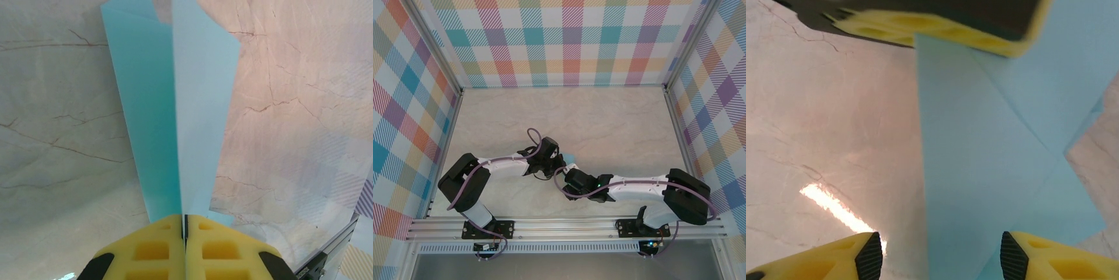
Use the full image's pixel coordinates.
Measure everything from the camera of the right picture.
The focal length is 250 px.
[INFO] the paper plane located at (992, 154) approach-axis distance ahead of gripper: 0.04 metres
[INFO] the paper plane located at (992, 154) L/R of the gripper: right
